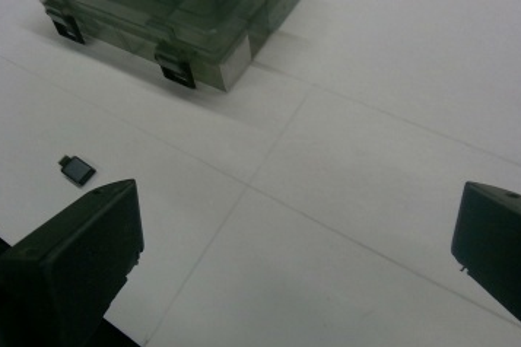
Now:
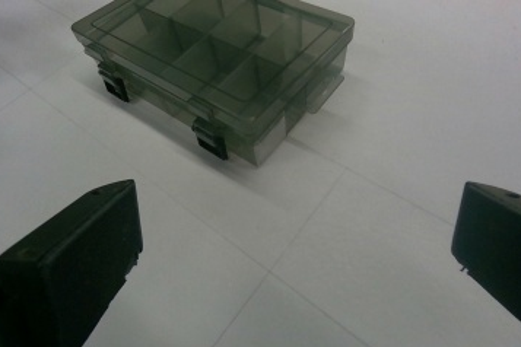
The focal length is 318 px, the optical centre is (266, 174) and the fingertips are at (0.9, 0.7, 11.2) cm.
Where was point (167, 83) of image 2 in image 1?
[122, 8]
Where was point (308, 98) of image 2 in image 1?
[269, 17]
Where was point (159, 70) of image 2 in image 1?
out of view
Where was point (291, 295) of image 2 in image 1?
[270, 203]
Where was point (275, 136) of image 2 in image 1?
[240, 57]
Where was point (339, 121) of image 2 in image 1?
[302, 43]
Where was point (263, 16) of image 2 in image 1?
out of view
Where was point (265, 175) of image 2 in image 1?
[234, 100]
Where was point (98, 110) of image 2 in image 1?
[52, 55]
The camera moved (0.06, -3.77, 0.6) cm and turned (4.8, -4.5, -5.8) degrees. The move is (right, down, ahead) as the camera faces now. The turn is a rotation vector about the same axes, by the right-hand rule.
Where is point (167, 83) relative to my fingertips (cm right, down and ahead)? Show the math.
In image 1: (122, 8)
Lens distortion: small
With the camera's turn undone = (122, 8) rotated by (-4.8, 4.5, 5.8) degrees = (171, 33)
Disparity in y = 33 − 83 = -50 px
Pixels from centre = 33 − 174 = -141 px
Depth = (focal length × move down − pixels from centre × move ahead) / disparity = (318 × (-3.77) − (-141) × 0.6) / (-50) = (-1198.86 − (-84.6)) / (-50) = -1114.26 / (-50) = 22.3 cm
Right of the camera = (x − centre x) × depth / focal length = (167 − 266) × 22.3 / 318 = -6.9 cm
Down from the camera = (y − centre y) × depth / focal length = (83 − 174) × 22.3 / 318 = -6.4 cm
From the fingertips = (right, down, depth) − fingertips = (-6.9, -6.4, 22.3) − (0.9, 0.7, 11.2) = (-7.8, -7.1, 11.1) cm
Is that point where the fingertips would close? no
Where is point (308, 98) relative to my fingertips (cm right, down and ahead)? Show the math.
In image 1: (269, 17)
Lens distortion: small
With the camera's turn undone = (269, 17) rotated by (-4.8, 4.5, 5.8) degrees = (308, 50)
Disparity in y = 50 − 98 = -48 px
Pixels from centre = 50 − 174 = -124 px
Depth = (focal length × move down − pixels from centre × move ahead) / disparity = (318 × (-3.77) − (-124) × 0.6) / (-48) = (-1198.86 − (-74.4)) / (-48) = -1124.46 / (-48) = 23.4 cm
Right of the camera = (x − centre x) × depth / focal length = (308 − 266) × 23.4 / 318 = 3.1 cm
Down from the camera = (y − centre y) × depth / focal length = (98 − 174) × 23.4 / 318 = -5.6 cm
From the fingertips = (right, down, depth) − fingertips = (3.1, -5.6, 23.4) − (0.9, 0.7, 11.2) = (2.2, -6.3, 12.2) cm
Is that point where the fingertips would close? no
